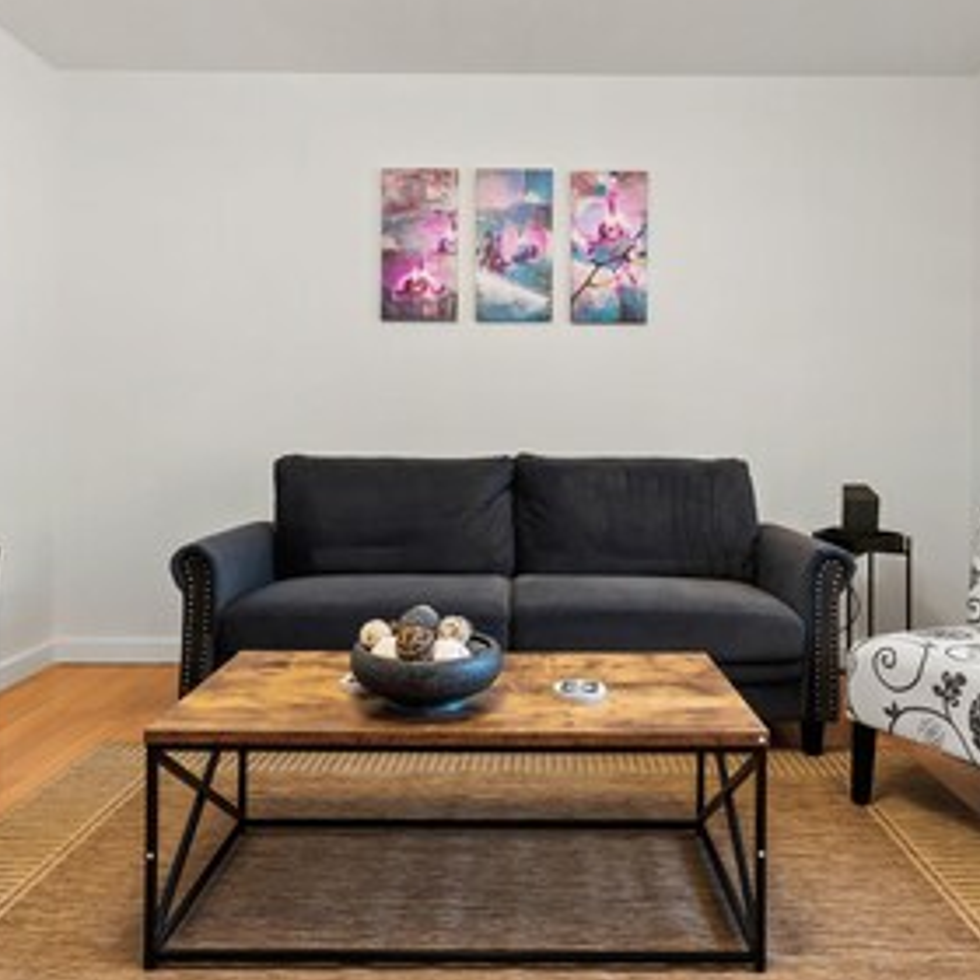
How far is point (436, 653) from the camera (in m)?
1.96
